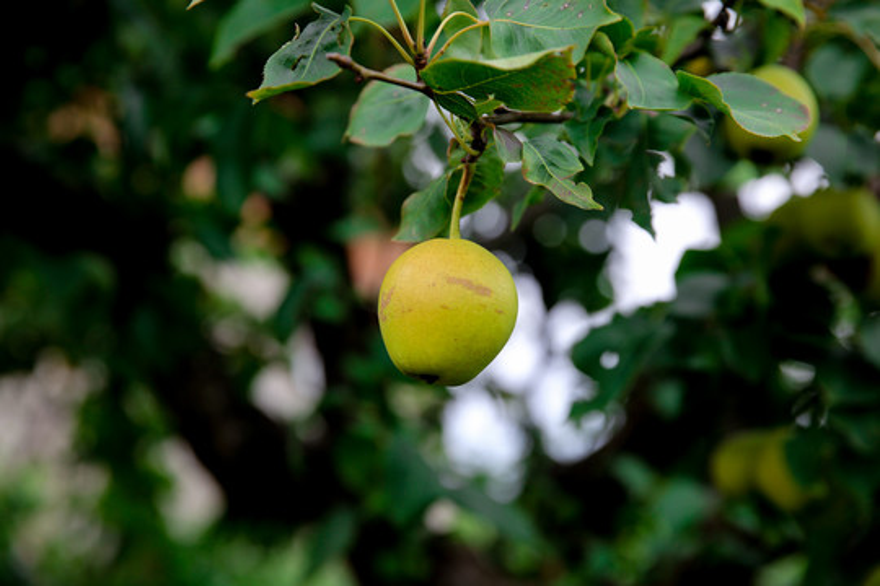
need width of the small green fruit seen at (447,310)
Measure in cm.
Approximately 5.1 cm.

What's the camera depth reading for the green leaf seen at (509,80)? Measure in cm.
Maybe 40.2 cm.

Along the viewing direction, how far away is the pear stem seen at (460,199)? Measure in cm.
The camera is 45.6 cm from the pear stem seen at (460,199).

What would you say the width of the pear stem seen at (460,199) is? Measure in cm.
That'd be about 0.3 cm.

